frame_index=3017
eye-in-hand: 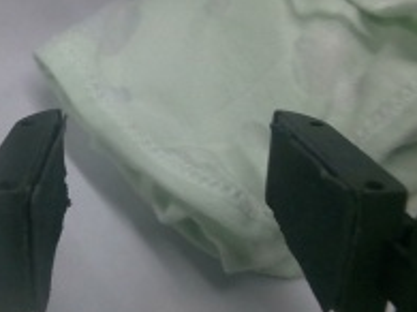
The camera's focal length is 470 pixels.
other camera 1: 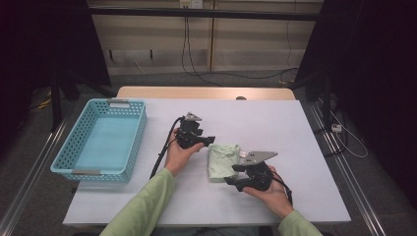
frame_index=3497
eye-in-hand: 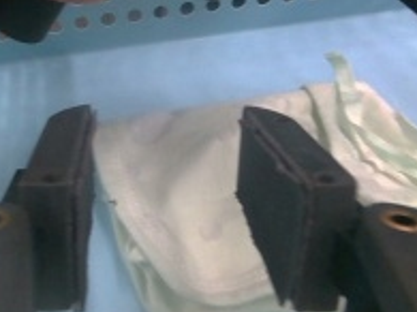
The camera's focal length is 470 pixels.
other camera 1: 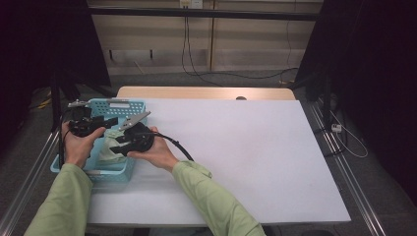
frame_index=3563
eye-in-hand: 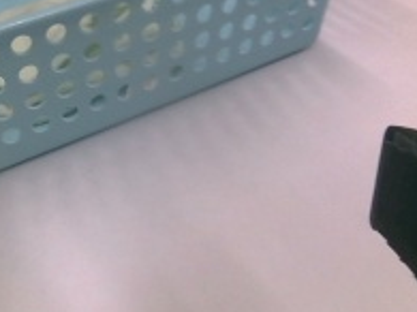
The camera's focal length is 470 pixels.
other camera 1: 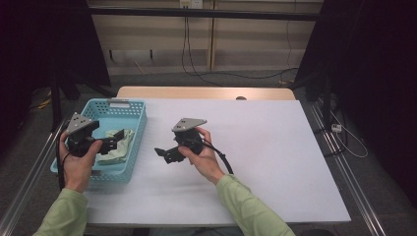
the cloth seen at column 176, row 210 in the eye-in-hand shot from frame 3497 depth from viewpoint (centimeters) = 18
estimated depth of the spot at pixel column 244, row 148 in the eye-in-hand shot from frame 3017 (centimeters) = 10
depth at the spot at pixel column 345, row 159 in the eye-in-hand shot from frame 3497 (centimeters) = 19
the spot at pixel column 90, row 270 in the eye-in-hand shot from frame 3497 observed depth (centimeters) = 18
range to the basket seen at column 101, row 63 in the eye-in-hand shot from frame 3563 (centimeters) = 20
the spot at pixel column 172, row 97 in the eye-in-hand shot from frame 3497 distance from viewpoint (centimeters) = 24
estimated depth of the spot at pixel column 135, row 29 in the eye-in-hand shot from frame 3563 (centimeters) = 20
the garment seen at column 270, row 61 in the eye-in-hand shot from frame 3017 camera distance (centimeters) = 12
